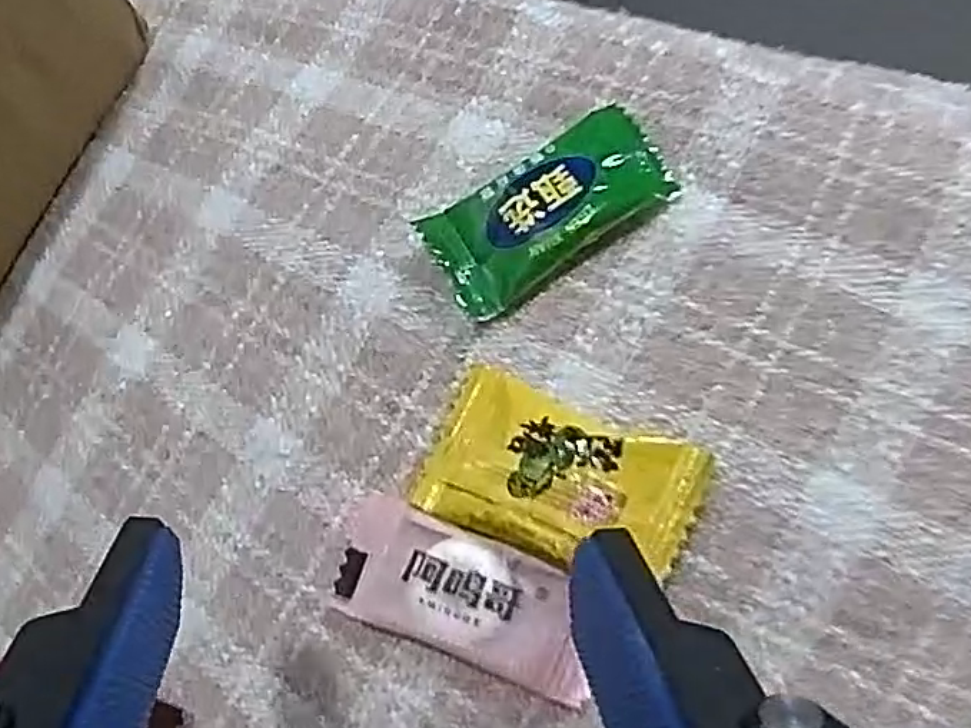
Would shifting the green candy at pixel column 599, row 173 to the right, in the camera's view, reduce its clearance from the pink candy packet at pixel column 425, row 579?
no
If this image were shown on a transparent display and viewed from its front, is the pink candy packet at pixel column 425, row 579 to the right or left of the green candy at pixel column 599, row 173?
left
